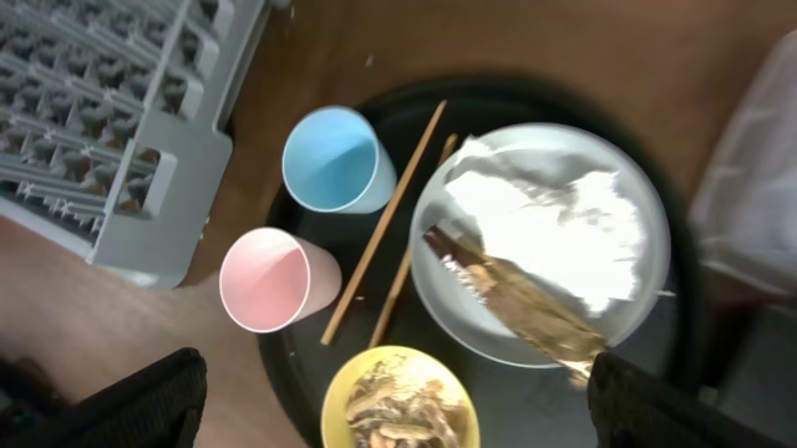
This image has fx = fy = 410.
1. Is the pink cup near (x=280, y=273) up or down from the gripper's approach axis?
Down
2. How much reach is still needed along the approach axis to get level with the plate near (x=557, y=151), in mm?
Approx. 246mm
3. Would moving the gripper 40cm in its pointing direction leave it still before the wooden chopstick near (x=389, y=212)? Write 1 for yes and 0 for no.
0
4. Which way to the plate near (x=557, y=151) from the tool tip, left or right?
Right
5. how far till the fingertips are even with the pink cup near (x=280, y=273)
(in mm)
Approx. 221mm
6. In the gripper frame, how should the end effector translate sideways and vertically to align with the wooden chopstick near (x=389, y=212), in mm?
Left 7mm / down 70mm
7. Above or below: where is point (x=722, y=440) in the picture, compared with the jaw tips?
Below
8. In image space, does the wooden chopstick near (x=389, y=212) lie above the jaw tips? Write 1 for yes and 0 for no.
1
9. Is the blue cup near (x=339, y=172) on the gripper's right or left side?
Left
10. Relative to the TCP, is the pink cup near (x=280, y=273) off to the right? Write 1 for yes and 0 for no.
0
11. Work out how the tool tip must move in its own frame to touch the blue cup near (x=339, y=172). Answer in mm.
Left 50mm / down 34mm / forward 265mm
